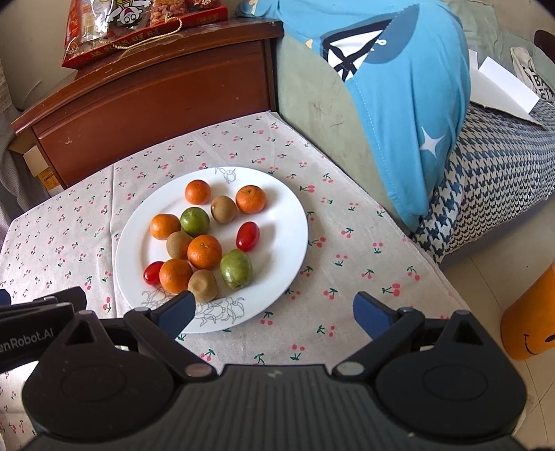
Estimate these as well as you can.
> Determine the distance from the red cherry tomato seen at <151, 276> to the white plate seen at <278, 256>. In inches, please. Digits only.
4.7
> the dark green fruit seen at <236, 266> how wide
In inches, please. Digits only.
1.0
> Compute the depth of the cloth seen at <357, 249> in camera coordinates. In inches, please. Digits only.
9.5
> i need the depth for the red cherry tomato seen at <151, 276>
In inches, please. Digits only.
8.6
